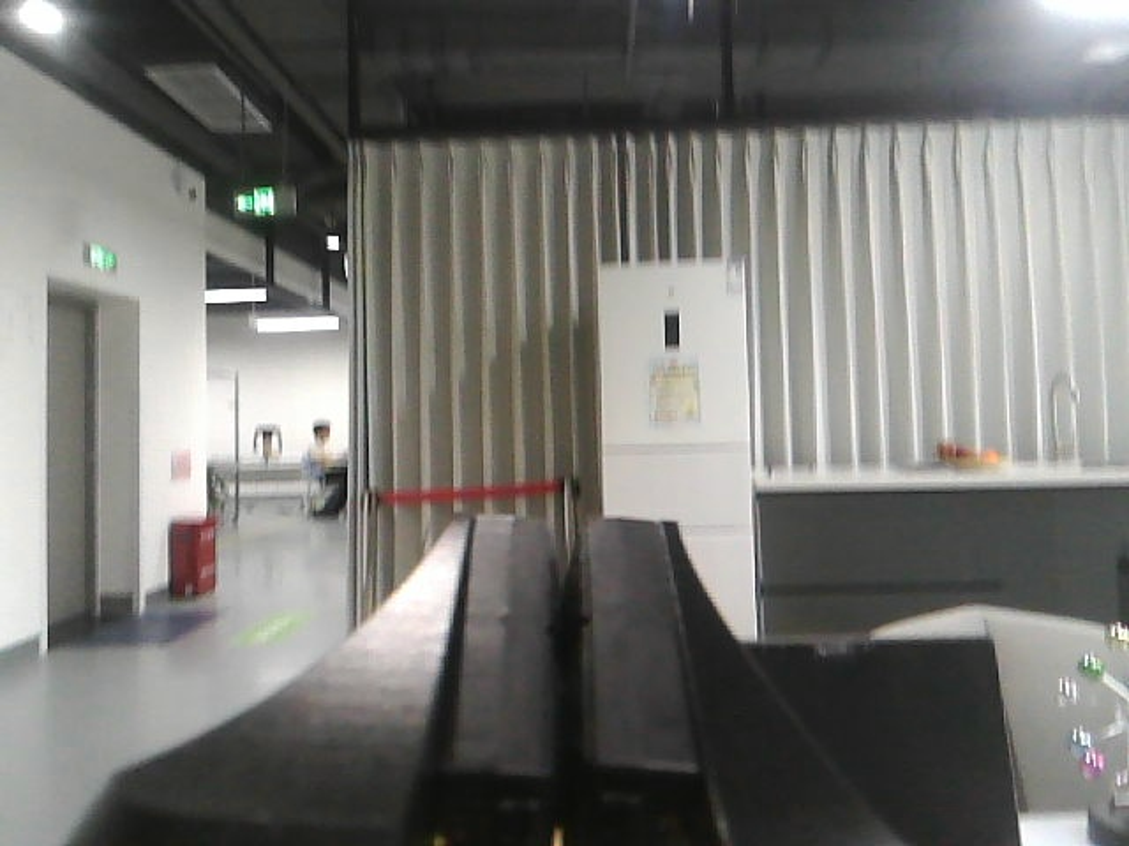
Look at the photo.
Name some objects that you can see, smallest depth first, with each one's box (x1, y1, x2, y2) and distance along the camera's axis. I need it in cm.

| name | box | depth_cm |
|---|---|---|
| white chair | [871, 605, 1129, 811] | 114.9 |
| white refrigerator | [598, 261, 757, 640] | 341.0 |

